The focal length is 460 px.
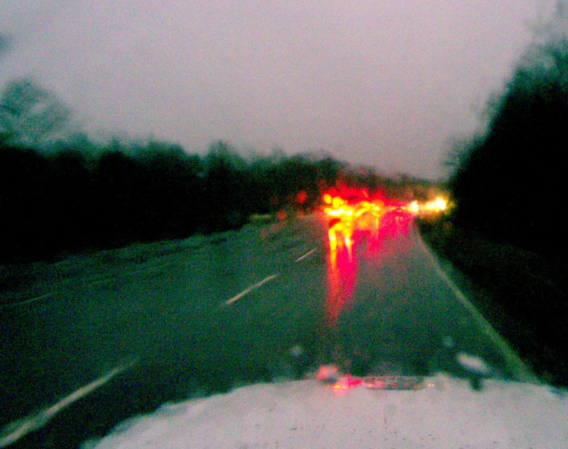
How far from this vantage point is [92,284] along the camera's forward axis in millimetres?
10418

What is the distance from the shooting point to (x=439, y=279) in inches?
370

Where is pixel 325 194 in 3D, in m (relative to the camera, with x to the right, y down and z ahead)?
(7.54, -4.93, 75.16)

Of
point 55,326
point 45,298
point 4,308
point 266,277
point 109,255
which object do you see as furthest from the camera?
point 109,255

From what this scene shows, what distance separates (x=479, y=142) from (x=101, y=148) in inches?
1085

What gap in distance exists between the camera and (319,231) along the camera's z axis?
7593cm

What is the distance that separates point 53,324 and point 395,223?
41.5 meters

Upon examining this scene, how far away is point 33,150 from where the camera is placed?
32.1 meters

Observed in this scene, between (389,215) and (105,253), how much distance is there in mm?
33018

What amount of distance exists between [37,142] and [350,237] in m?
21.0

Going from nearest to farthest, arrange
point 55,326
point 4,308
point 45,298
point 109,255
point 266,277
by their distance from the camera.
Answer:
point 55,326
point 4,308
point 45,298
point 266,277
point 109,255

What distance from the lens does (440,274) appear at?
10.3 metres

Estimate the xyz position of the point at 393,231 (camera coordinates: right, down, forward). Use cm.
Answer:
(1165, 69, 4593)

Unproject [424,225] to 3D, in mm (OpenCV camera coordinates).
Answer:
(10806, 71, 33258)

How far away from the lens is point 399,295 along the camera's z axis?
791 cm

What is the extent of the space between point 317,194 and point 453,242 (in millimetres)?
58537

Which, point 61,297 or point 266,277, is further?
point 266,277

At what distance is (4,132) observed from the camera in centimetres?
3186

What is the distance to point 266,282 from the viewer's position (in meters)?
9.96

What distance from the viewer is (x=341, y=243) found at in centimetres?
3522

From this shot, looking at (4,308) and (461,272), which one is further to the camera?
(461,272)

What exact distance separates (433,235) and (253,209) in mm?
16965
